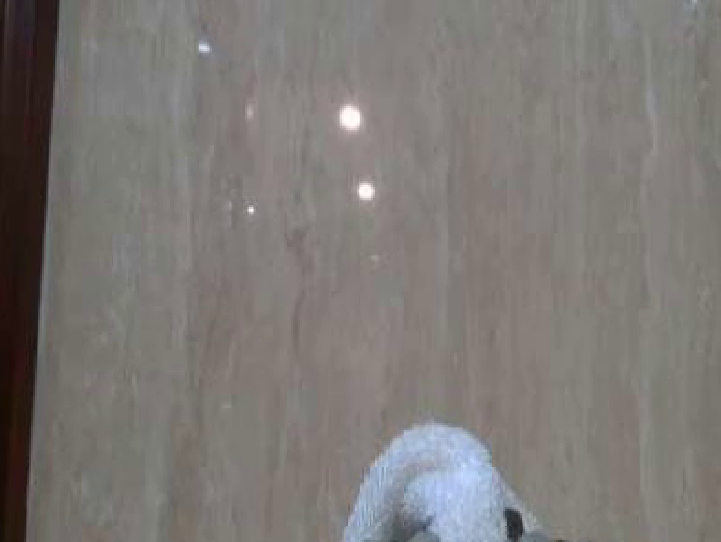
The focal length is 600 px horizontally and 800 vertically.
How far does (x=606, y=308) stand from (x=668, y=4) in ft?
0.552

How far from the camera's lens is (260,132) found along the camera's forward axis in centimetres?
41.1

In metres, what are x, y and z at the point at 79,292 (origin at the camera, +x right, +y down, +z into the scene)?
(-0.177, 0.011, 0.405)

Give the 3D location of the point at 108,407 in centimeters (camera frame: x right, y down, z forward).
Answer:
(-15.7, 6.5, 39.4)

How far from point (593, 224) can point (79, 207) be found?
0.336 m

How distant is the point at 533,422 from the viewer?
36.5 cm

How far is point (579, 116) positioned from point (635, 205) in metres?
0.059

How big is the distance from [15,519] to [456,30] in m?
0.356

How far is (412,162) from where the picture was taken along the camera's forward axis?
1.306 ft

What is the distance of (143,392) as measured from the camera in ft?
1.291

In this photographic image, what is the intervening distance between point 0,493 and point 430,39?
33.8 cm

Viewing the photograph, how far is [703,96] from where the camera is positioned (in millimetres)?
386

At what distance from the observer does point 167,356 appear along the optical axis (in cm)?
39.5

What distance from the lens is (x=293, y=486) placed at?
0.376 meters

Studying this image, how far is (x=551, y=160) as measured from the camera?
38.9 cm

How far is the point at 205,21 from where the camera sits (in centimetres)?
42.5

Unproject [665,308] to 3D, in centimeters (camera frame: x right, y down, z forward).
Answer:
(20.1, 1.8, 36.7)

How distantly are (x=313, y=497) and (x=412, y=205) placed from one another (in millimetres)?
154
